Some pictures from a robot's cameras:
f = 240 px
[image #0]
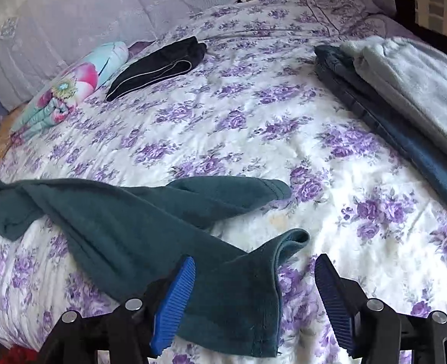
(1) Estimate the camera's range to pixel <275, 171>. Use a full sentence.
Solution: The range from the camera to pixel <275, 171> is 21.5 centimetres.
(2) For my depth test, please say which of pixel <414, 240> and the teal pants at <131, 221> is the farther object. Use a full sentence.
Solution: Between pixel <414, 240> and the teal pants at <131, 221>, the object deeper in the scene is the teal pants at <131, 221>.
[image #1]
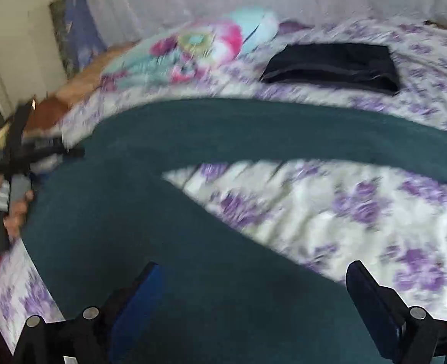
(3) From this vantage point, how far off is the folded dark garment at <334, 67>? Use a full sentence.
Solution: The folded dark garment at <334, 67> lies at roughly 34.4 centimetres from the camera.
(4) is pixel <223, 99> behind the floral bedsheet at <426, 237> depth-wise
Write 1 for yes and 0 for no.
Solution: 1
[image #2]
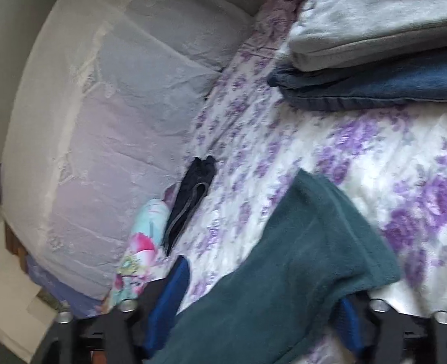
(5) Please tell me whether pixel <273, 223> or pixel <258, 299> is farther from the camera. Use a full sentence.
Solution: Looking at pixel <273, 223> and pixel <258, 299>, the one further back is pixel <273, 223>.
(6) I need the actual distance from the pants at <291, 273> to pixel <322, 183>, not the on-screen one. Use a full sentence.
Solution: The straight-line distance between the pants at <291, 273> and pixel <322, 183> is 5.8 centimetres.
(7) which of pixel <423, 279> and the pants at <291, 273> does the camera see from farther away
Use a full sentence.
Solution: Out of pixel <423, 279> and the pants at <291, 273>, the one further from the camera is the pants at <291, 273>.
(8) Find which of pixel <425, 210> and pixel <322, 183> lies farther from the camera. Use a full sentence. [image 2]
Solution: Comparing how far pixel <425, 210> and pixel <322, 183> are from the camera, the farther is pixel <322, 183>.
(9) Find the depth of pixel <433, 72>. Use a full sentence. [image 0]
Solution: Pixel <433, 72> has a depth from the camera of 18.6 centimetres.
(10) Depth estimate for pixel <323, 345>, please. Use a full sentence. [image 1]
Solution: Along the camera's viewing axis, pixel <323, 345> is 9.8 centimetres out.
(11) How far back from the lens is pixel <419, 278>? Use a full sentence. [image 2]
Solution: Pixel <419, 278> lies at roughly 5.8 centimetres from the camera.
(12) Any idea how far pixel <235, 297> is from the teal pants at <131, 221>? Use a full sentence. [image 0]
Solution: In the real scene, pixel <235, 297> and the teal pants at <131, 221> are separated by 11.7 centimetres, point to point.
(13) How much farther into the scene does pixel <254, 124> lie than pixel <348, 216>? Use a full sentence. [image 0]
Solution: Pixel <254, 124> is farther from the camera than pixel <348, 216> by 12.5 centimetres.
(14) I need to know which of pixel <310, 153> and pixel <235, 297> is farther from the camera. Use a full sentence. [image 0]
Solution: In terms of distance to the camera, between pixel <310, 153> and pixel <235, 297> the larger belongs to pixel <310, 153>.
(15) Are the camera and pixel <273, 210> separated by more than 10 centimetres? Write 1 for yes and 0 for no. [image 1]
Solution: 1
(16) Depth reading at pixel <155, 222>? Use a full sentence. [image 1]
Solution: The camera is separated from pixel <155, 222> by 19.7 centimetres.
